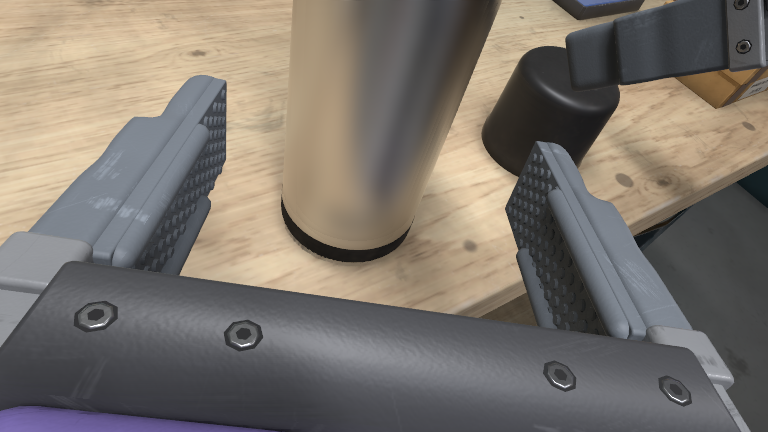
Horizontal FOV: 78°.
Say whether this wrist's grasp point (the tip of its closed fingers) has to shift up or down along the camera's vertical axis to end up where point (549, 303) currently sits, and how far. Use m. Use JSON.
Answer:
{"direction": "down", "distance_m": 0.044}

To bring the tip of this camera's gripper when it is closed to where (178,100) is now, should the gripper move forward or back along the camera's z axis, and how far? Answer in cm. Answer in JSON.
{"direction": "back", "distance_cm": 3.0}

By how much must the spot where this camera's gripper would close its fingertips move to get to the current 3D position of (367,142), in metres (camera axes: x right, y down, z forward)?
(-0.005, -0.008, 0.035)

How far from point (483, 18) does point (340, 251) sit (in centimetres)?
13.4

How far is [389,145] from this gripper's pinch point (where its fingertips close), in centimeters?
3.8

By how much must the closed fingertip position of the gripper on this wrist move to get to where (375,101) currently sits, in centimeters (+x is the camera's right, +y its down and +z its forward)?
(-0.1, -2.0, 2.0)

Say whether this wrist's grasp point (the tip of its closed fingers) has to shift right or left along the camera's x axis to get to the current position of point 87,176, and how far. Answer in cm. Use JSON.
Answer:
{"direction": "left", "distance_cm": 5.6}

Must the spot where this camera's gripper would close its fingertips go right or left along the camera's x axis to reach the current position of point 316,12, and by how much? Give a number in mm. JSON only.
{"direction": "left", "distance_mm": 21}

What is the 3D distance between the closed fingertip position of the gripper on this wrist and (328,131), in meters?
0.04

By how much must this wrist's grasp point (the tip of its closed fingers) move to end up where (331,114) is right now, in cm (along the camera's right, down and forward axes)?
(-1.8, -1.8, 3.0)

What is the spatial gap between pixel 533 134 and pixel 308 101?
173 millimetres

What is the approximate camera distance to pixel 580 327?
0.11 m

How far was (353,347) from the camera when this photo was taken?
62mm

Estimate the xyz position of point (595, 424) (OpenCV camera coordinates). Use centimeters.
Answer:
(2.7, 2.7, 6.1)

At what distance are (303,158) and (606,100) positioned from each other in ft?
0.64

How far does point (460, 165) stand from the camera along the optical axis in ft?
1.07

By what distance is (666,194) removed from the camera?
35.2cm

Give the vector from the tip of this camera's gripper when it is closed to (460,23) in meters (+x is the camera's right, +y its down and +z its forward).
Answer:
(0.026, -0.041, 0.001)

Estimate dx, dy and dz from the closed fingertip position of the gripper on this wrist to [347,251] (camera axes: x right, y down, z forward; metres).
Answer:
(-0.017, 0.040, 0.094)

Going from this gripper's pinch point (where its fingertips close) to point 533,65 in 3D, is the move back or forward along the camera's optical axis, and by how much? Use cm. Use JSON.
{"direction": "forward", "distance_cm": 14.7}
